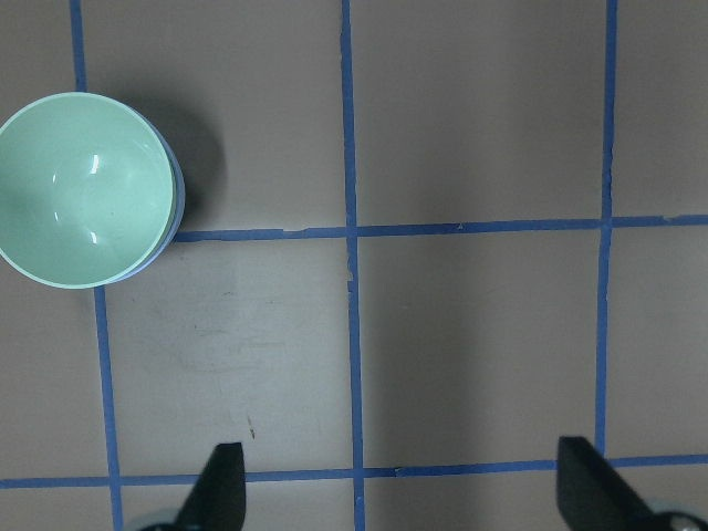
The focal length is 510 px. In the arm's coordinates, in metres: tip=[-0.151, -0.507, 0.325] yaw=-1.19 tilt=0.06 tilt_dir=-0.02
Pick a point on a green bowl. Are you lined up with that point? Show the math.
Green bowl: at (90, 194)
Going straight down, the gripper lands at: (365, 305)
Error right in the picture: about -0.249 m
Error up in the picture: about 0.112 m
Picture right, in the arm's axes = (cos(yaw), sin(yaw)) = (cos(-1.19), sin(-1.19)) = (0.372, -0.928)
Picture up, in the arm's axes = (-sin(yaw), cos(yaw)) = (0.928, 0.372)
Move = error right * picture right + error up * picture up = -0.249 * (0.372, -0.928) + 0.112 * (0.928, 0.372) = (0.011, 0.273) m
New position = tip + move = (-0.151, -0.507) + (0.011, 0.273) = (-0.140, -0.234) m
Length of the move = sqrt(0.011^2 + 0.273^2) = 0.273 m
Lined up (within 0.02 m)? 0.273 >= 0.02, so no
